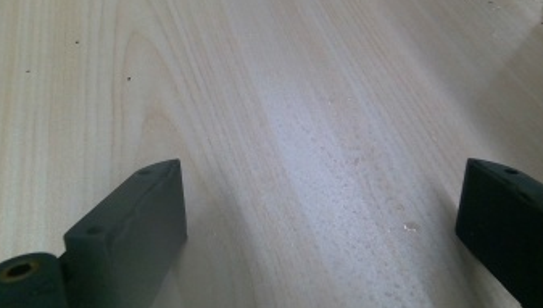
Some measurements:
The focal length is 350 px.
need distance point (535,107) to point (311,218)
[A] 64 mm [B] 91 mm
[B]
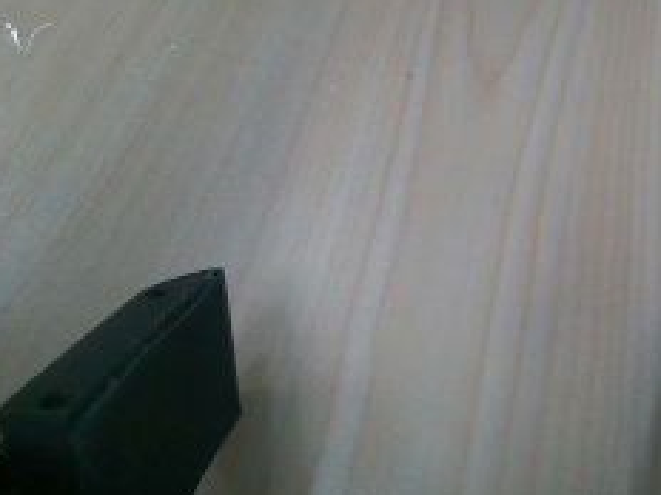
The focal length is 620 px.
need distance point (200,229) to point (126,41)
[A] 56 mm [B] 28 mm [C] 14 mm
[A]
